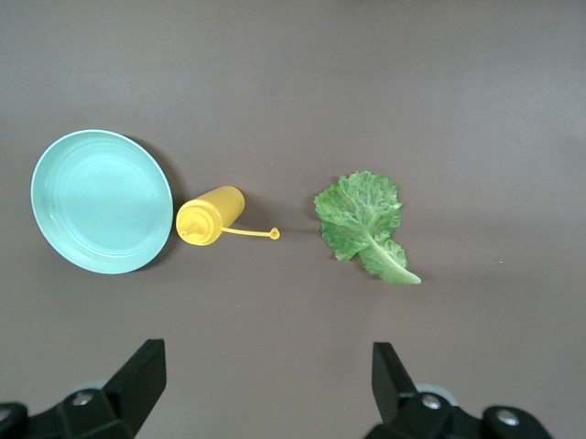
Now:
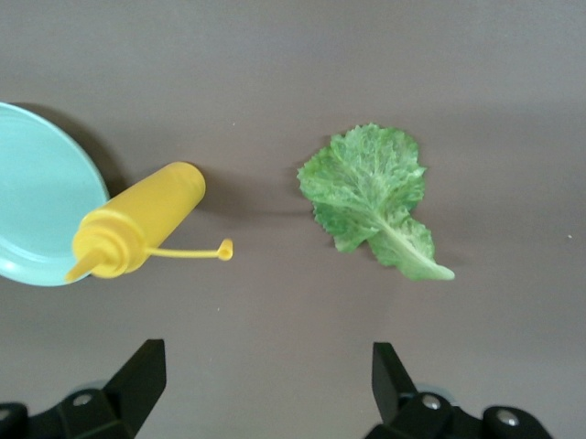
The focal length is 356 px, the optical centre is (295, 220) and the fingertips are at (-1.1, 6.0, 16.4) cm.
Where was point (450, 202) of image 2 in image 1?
[418, 230]
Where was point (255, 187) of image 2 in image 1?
[281, 209]
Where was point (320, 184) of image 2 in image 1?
[329, 208]
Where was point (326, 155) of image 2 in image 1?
[334, 189]
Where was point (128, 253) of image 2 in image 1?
[213, 228]
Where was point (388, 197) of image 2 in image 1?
[375, 222]
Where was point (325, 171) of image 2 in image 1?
[333, 201]
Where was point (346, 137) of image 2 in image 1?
[349, 178]
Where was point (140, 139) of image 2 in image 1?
[203, 168]
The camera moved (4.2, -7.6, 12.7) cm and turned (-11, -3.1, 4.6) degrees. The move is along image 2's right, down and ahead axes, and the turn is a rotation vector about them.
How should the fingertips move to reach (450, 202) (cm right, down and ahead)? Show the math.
In image 1: (418, 230)
Lens distortion: small
Corrected for the turn = (418, 230) rotated by (11, 3.1, -4.6) degrees = (440, 150)
Shift in y = 150 - 202 = -52 px
Pixels from centre = 150 - 220 = -70 px
Depth = (focal length · move down - pixels from centre · move ahead) / shift = (356 · (-7.6) - (-70) · 12.7) / (-52) = (-2705.6 - (-889)) / (-52) = -1816.6 / (-52) = 34.9 cm
Right of the camera = (x - centre x) · depth / focal length = (450 - 295) · 34.9 / 356 = 15.2 cm
Down from the camera = (y - centre y) · depth / focal length = (202 - 220) · 34.9 / 356 = -1.8 cm
Offset = (right, down, depth) - fingertips = (15.2, -1.8, 34.9) - (-1.1, 6.0, 16.4) = (16.3, -7.8, 18.5) cm
Would the fingertips close on that exact spot? no
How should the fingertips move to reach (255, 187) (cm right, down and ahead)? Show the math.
In image 1: (281, 209)
Lens distortion: small
Corrected for the turn = (281, 209) rotated by (11, 3.1, -4.6) degrees = (297, 140)
Shift in y = 140 - 187 = -47 px
Pixels from centre = 140 - 220 = -80 px
Depth = (focal length · move down - pixels from centre · move ahead) / shift = (356 · (-7.6) - (-80) · 12.7) / (-47) = (-2705.6 - (-1016)) / (-47) = -1689.6 / (-47) = 35.9 cm
Right of the camera = (x - centre x) · depth / focal length = (255 - 295) · 35.9 / 356 = -4.0 cm
Down from the camera = (y - centre y) · depth / focal length = (187 - 220) · 35.9 / 356 = -3.3 cm
Offset = (right, down, depth) - fingertips = (-4.0, -3.3, 35.9) - (-1.1, 6.0, 16.4) = (-2.9, -9.3, 19.5) cm
Would the fingertips close on that exact spot? no
